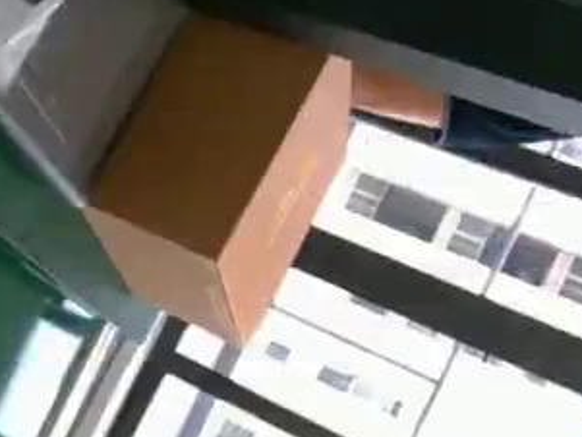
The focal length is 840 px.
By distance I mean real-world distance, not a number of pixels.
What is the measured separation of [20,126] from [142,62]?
12.5cm

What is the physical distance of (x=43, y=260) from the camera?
602mm

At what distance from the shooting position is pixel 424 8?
52.0cm

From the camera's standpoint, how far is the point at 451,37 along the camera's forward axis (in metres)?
0.51

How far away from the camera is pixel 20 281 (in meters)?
0.61

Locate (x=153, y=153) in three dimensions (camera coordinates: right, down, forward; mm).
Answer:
(-94, -44, 566)

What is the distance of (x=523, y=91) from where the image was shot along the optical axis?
0.51 meters

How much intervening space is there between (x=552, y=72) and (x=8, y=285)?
382mm

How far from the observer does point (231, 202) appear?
1.867 ft

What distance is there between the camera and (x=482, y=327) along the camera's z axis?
311.8cm

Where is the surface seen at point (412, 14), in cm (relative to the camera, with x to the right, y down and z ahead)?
(6.6, -11.6, 52.0)

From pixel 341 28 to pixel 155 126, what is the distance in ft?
0.44

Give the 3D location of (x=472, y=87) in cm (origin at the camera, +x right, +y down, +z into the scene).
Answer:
(10.0, -7.4, 52.5)

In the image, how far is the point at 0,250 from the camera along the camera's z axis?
56.7 cm

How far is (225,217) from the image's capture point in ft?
1.86
